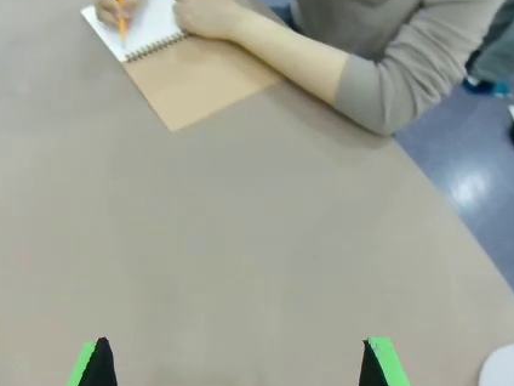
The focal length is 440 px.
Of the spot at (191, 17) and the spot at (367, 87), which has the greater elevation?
the spot at (367, 87)
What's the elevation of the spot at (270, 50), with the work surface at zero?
1.5 inches
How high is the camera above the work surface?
18.5 inches
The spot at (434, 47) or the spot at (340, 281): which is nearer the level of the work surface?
the spot at (340, 281)
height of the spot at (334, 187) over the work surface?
0.0 inches
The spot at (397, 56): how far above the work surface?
3.6 inches
